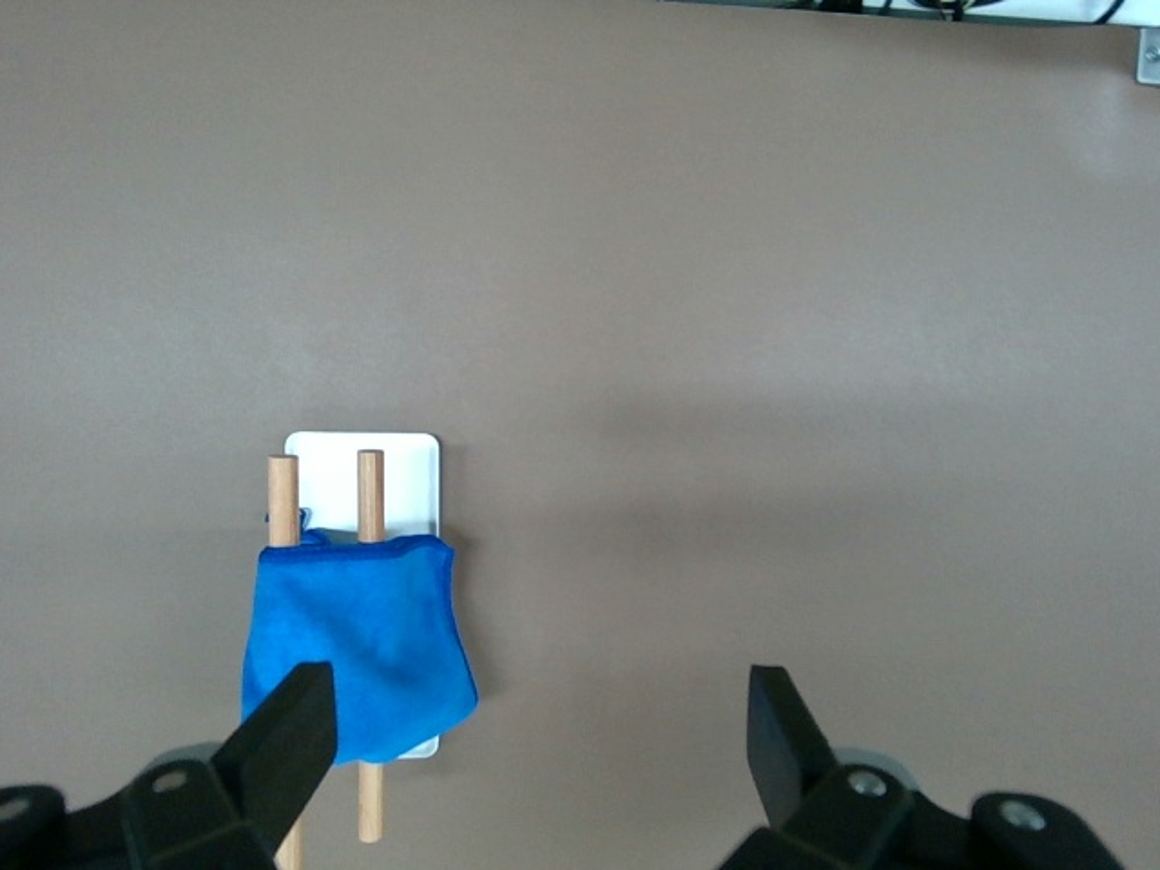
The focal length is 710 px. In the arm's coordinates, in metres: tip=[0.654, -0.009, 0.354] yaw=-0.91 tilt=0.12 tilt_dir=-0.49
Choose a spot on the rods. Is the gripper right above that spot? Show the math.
Rods: at (372, 479)
Where the gripper would land: (519, 508)
Error right in the picture ≈ -0.087 m
Error up in the picture ≈ 0.033 m
Picture right, in the arm's axes = (cos(yaw), sin(yaw)) = (cos(-0.91), sin(-0.91)) = (0.614, -0.790)
Picture up, in the arm's axes = (-sin(yaw), cos(yaw)) = (0.790, 0.614)
Move = error right * picture right + error up * picture up = -0.087 * (0.614, -0.790) + 0.033 * (0.790, 0.614) = (-0.027, 0.089) m
New position = tip + move = (0.654, -0.009) + (-0.027, 0.089) = (0.627, 0.080) m
Distance to move = sqrt((-0.027)^2 + 0.089^2) = 0.093 m
Lined up (within 0.02 m)? 0.093 >= 0.02, so no
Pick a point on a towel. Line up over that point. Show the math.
Towel: at (354, 635)
Where the gripper would land: (519, 508)
Error right in the picture ≈ -0.097 m
Error up in the picture ≈ -0.055 m
Picture right, in the arm's axes = (cos(yaw), sin(yaw)) = (cos(-0.91), sin(-0.91)) = (0.614, -0.790)
Picture up, in the arm's axes = (-sin(yaw), cos(yaw)) = (0.790, 0.614)
Move = error right * picture right + error up * picture up = -0.097 * (0.614, -0.790) + (-0.055) * (0.790, 0.614) = (-0.103, 0.043) m
New position = tip + move = (0.654, -0.009) + (-0.103, 0.043) = (0.551, 0.034) m
Distance to move = sqrt((-0.103)^2 + 0.043^2) = 0.112 m
Lined up before moving (within 0.02 m)? 0.112 >= 0.02, so no
